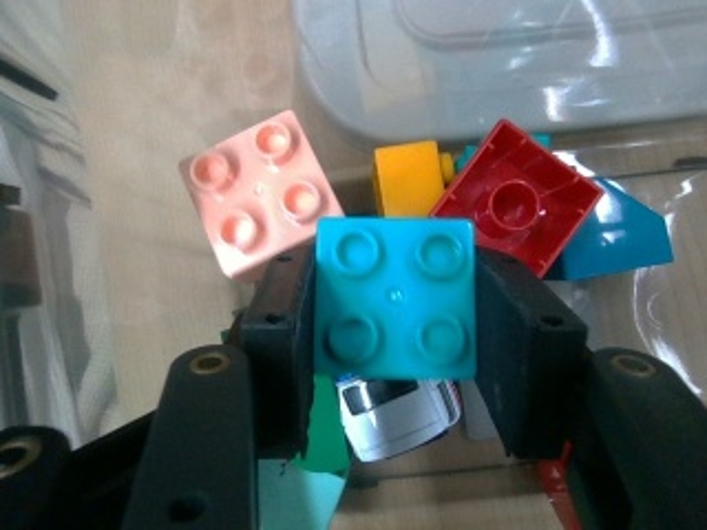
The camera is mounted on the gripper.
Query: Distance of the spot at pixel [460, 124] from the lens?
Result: About 6.8 inches from the camera.
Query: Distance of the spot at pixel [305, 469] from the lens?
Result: About 5.5 inches from the camera.
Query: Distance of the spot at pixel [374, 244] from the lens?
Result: About 3.7 inches from the camera.
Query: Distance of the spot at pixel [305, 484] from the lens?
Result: About 5.6 inches from the camera.
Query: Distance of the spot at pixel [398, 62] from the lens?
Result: About 6.9 inches from the camera.
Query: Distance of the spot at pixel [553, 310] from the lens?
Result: About 3.0 inches from the camera.
